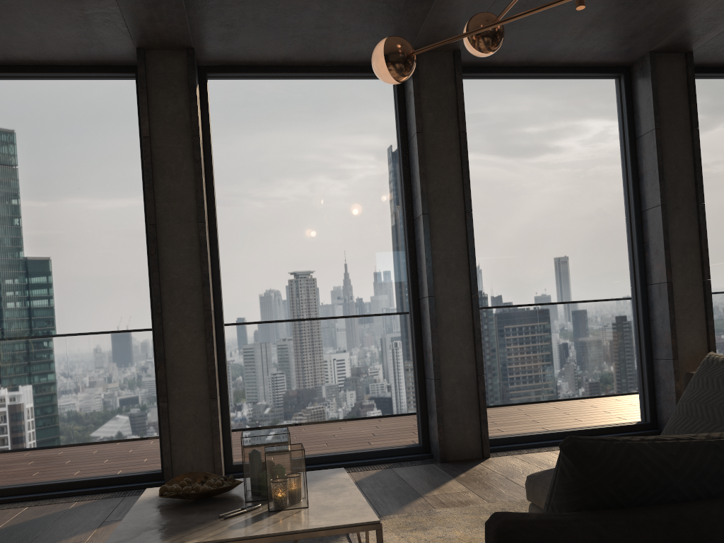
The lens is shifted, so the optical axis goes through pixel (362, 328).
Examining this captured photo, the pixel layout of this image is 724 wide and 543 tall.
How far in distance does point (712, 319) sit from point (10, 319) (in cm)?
521

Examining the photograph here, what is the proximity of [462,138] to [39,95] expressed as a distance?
3025 mm

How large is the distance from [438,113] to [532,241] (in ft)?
4.11

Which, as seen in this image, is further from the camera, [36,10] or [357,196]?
[357,196]

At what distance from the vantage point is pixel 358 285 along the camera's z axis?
4738 millimetres

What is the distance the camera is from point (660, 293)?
16.1 ft

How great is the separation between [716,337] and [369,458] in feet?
10.2

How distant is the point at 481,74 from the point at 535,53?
1.39ft

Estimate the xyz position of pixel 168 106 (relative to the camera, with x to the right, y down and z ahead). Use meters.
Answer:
(-1.32, -1.52, 4.28)

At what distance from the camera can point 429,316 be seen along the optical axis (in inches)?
178

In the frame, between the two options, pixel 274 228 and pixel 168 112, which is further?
pixel 274 228

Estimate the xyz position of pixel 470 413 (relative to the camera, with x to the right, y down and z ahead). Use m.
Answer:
(0.80, 0.62, 4.58)

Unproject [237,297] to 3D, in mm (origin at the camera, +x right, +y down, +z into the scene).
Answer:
(-912, -231, 4589)

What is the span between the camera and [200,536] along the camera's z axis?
2080 millimetres

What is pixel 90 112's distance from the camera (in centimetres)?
445

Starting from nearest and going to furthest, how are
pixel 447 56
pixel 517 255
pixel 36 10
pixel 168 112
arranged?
pixel 36 10 < pixel 168 112 < pixel 447 56 < pixel 517 255

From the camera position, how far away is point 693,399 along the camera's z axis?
240 cm

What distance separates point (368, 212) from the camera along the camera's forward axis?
4.76 m

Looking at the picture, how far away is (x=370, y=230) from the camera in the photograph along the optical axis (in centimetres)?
476

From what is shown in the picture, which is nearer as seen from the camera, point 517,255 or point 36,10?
point 36,10

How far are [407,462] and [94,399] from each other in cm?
229

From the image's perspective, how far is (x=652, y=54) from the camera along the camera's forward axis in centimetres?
486

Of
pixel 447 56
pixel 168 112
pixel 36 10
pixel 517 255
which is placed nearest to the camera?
pixel 36 10
